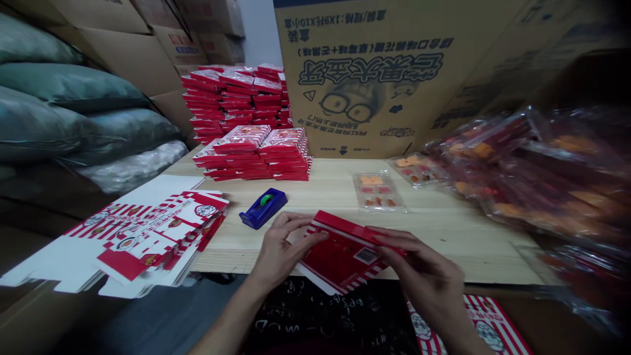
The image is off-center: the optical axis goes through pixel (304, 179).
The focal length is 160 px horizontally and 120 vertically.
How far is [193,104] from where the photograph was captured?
70.1 centimetres

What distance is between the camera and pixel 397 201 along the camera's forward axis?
0.498m

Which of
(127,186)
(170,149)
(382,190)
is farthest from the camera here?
(170,149)

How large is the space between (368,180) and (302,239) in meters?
0.437

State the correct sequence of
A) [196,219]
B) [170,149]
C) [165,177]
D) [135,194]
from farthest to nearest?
1. [170,149]
2. [165,177]
3. [135,194]
4. [196,219]

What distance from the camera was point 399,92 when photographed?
0.457 m

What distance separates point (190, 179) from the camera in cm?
67.5

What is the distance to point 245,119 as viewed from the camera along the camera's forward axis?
776 millimetres

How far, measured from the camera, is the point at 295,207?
1.648ft

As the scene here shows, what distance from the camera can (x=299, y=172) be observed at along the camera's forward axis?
570mm

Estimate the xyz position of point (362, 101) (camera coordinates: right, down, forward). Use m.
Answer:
(0.183, -0.326, 0.493)

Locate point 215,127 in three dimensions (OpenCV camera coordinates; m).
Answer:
(-0.442, -0.340, 0.771)

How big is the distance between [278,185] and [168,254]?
382 mm

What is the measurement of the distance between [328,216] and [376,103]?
509mm

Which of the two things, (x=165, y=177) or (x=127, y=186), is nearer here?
(x=165, y=177)

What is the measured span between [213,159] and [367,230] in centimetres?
57.0

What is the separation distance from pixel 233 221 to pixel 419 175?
69.5 centimetres

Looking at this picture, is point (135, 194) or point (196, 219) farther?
point (135, 194)

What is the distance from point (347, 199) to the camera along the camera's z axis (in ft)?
1.721

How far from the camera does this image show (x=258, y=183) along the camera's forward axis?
0.631 m

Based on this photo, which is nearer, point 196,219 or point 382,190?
point 196,219

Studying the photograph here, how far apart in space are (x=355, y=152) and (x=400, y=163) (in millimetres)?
194

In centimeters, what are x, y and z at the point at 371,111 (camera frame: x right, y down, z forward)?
(22.7, -29.9, 52.5)
